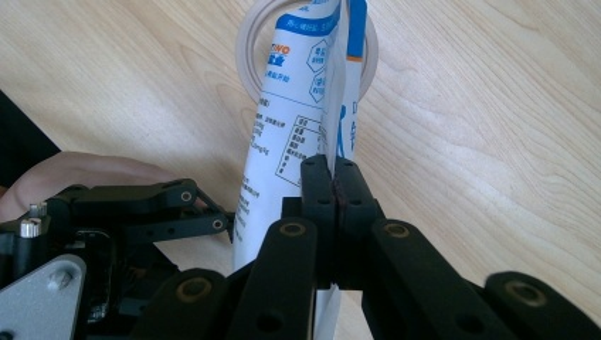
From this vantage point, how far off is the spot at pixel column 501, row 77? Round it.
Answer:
26 cm
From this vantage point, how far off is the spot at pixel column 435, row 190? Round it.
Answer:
26 cm
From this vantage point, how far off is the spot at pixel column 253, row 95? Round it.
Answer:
17 cm
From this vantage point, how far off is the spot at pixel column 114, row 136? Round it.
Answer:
27 cm
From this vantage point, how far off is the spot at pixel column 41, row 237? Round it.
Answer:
12 cm
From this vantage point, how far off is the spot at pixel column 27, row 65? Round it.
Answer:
27 cm
